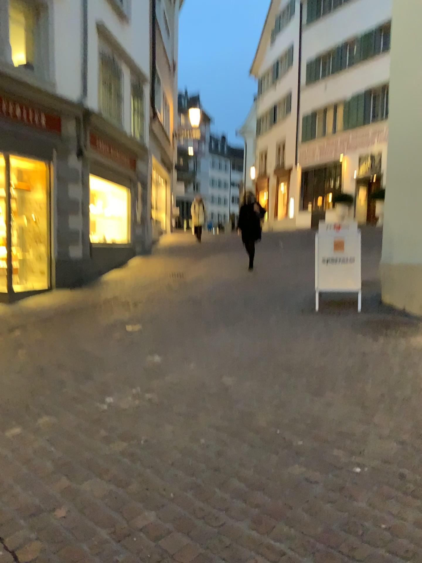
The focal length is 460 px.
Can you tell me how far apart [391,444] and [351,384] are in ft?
2.83

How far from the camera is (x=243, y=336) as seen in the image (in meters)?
4.38

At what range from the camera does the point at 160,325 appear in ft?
15.9

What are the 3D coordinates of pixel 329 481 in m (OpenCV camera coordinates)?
(0.54, 0.94, 2.12)

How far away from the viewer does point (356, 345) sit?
13.3ft

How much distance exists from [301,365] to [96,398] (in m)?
1.60

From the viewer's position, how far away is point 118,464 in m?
2.43

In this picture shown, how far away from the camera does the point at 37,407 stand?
3.27 metres

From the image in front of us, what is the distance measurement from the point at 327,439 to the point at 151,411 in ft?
3.78

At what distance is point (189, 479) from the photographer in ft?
7.32

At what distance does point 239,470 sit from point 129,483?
54 centimetres

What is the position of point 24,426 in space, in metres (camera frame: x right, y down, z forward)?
(-1.19, 0.97, 2.96)

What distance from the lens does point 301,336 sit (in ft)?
14.1

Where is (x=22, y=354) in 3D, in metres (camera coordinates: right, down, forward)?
(-1.81, 0.76, 4.48)

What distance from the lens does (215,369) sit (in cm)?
373

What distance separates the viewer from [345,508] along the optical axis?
1.94 meters

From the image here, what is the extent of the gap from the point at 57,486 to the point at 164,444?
0.60m
